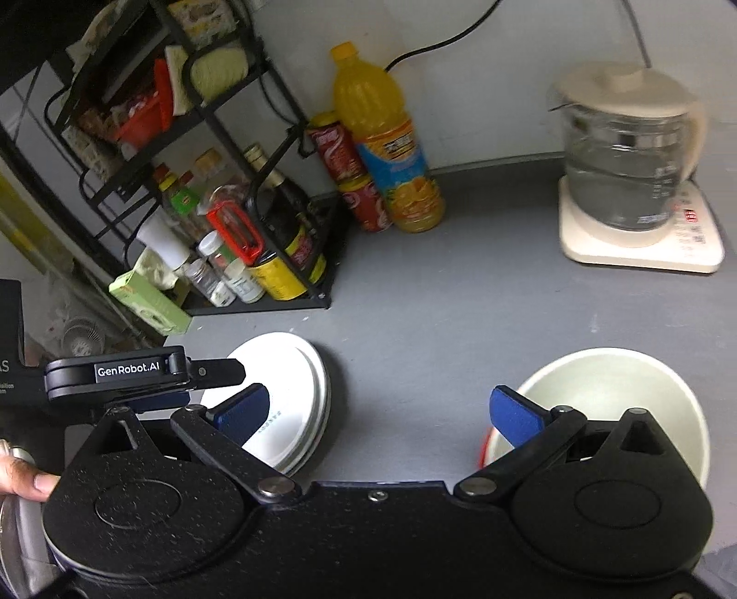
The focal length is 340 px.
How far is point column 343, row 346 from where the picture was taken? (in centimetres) About 42.6 centimetres.
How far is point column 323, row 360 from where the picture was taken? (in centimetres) About 42.7 centimetres.
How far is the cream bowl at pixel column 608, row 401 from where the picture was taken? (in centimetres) About 21.3 centimetres.
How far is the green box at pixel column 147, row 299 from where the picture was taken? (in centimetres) About 52.6 centimetres.
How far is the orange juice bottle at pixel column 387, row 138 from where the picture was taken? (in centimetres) About 37.0 centimetres.
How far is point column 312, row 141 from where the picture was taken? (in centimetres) About 42.5 centimetres.
